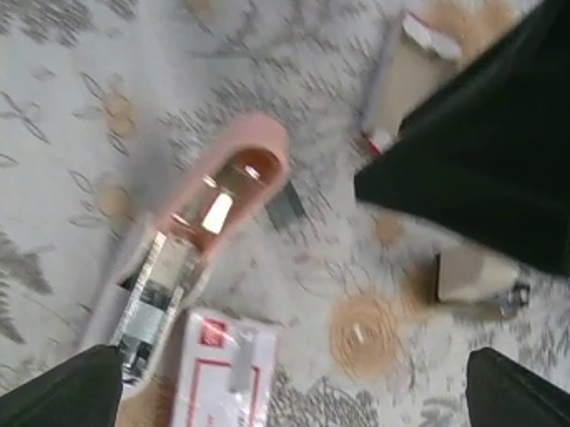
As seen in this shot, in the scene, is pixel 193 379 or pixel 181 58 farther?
pixel 181 58

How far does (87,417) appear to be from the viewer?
0.13 meters

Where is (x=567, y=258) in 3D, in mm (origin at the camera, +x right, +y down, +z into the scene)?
(81, 13, 182)

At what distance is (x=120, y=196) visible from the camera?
0.25 m

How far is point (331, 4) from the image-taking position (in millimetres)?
316

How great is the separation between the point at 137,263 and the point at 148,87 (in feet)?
0.25

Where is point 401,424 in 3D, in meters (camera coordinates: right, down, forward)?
(0.055, 0.101, 0.298)

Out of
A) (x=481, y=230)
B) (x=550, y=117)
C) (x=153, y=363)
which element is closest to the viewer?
(x=550, y=117)

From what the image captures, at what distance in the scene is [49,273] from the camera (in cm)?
22.8

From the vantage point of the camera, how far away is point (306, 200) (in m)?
0.29

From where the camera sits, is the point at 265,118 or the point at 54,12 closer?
the point at 265,118

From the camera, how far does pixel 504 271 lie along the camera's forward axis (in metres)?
0.30

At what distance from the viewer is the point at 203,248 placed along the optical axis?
233mm

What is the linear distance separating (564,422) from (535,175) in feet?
0.34

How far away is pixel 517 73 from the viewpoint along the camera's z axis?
0.17m

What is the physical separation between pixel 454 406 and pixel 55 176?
0.713ft

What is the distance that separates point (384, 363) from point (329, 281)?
4.9cm

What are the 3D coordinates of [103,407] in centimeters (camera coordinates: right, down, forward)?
(-3.9, 4.2, 13.7)

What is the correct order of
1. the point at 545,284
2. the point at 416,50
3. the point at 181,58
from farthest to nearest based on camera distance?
the point at 545,284 > the point at 416,50 > the point at 181,58

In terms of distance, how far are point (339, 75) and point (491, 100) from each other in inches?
5.45

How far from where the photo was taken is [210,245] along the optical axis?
231 mm

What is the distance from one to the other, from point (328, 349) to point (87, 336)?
0.352 ft

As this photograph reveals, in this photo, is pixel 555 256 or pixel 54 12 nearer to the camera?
pixel 555 256
